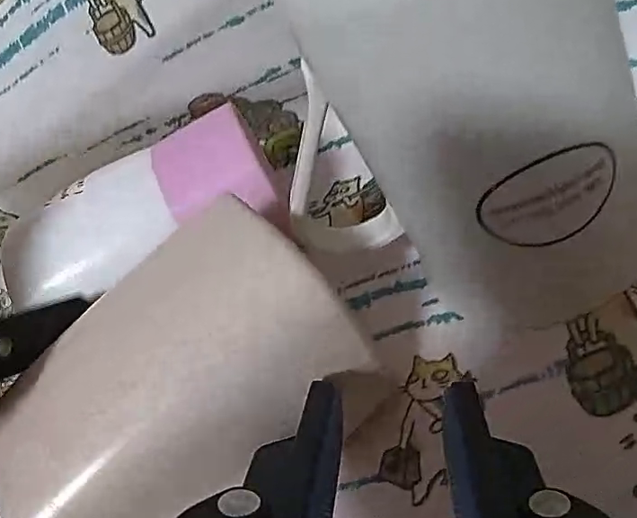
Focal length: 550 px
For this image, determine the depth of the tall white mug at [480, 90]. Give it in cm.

9.9cm

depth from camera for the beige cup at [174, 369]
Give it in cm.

12.4cm

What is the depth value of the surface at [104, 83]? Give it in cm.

22.5cm

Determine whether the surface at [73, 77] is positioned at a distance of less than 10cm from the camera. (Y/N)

N

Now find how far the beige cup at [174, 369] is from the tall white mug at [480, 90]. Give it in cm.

9.0cm

